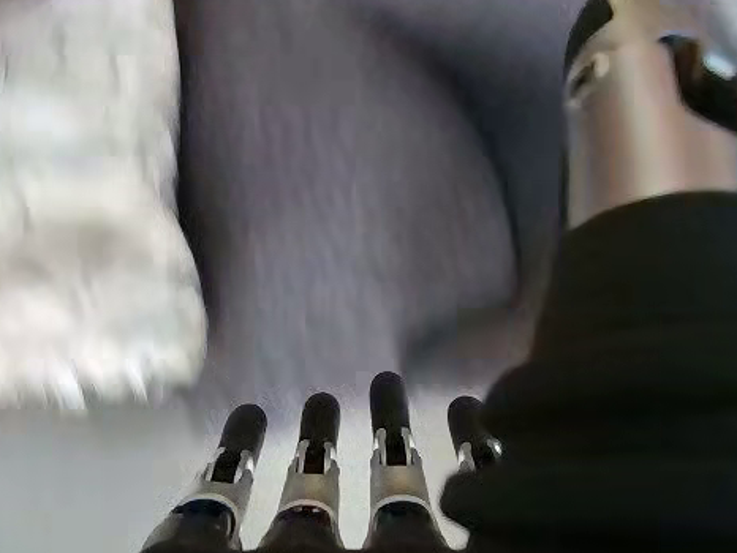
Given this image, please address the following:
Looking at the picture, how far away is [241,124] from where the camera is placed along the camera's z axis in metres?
0.43

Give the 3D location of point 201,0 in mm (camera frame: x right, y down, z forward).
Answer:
(-161, -266, 460)

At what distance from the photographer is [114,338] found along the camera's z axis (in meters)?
0.35

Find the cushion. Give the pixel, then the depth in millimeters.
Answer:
[41,267], 348 millimeters

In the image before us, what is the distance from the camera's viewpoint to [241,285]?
0.41m

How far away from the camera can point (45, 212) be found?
356mm

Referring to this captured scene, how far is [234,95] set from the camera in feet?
1.44

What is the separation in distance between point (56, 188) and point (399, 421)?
0.35 metres

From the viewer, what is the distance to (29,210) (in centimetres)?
35.6

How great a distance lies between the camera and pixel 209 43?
45.1 cm

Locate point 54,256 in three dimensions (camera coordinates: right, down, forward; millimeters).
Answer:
(-236, -15, 350)

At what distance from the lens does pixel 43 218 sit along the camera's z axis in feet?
1.17
